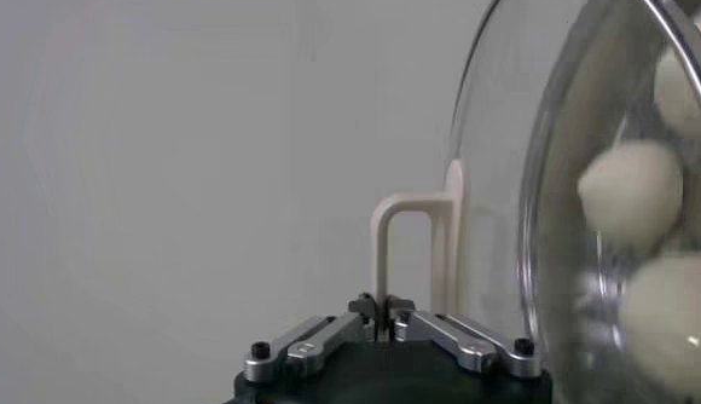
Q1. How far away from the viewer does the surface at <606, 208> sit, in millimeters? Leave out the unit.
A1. 292

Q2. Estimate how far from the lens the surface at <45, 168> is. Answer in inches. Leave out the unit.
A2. 21.6

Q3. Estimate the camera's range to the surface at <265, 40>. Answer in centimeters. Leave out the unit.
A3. 52.8

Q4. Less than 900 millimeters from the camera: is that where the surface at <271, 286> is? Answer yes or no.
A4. yes

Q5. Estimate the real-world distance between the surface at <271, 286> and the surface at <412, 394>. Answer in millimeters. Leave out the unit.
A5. 425

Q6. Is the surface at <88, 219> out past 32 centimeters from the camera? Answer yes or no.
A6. yes

